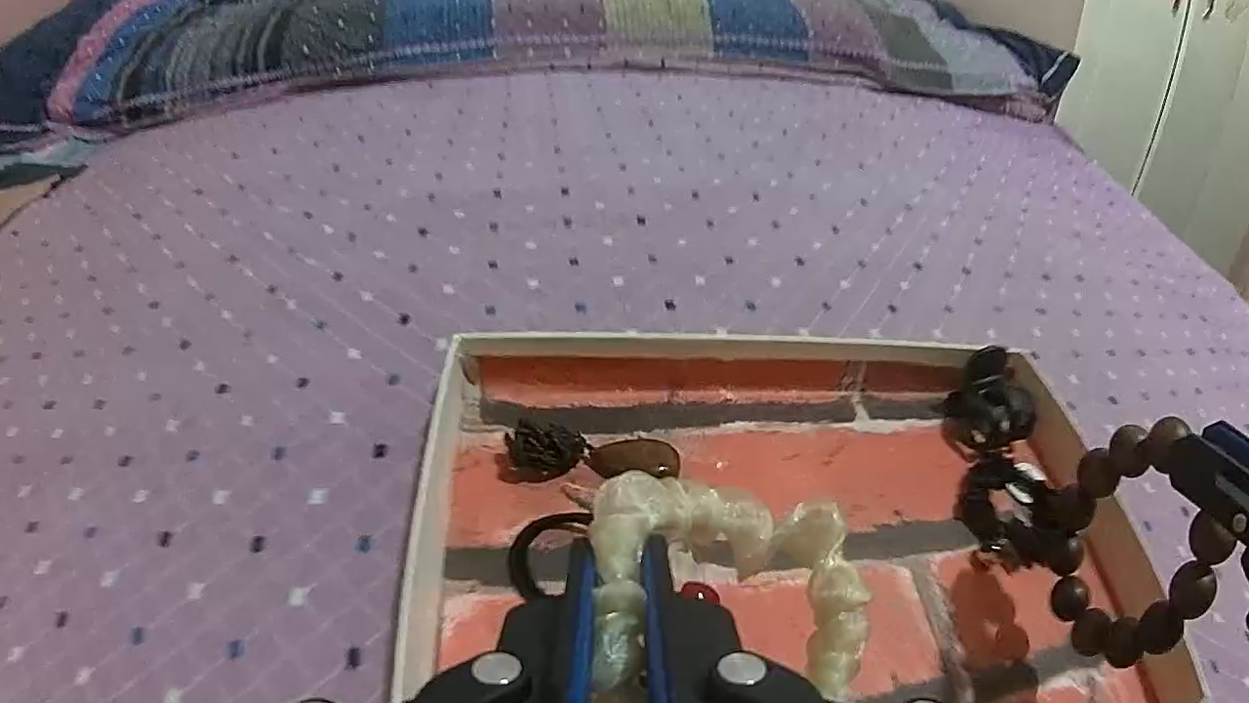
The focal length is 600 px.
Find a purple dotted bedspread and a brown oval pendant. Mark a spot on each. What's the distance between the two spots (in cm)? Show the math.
Purple dotted bedspread: pixel (122, 497), depth ≈ 23.1 cm
Brown oval pendant: pixel (664, 453), depth ≈ 26.7 cm
Difference in the image plane ≈ 27.8 cm
Depth difference = 26.7 - 23.1 = 3.6 cm
Straight-line distance = √(difference in the image plane² + depth difference²) = √(27.8² + 3.6²) = 28.0 cm
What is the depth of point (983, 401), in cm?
27.8
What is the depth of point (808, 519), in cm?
12.3
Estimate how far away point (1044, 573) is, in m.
0.23
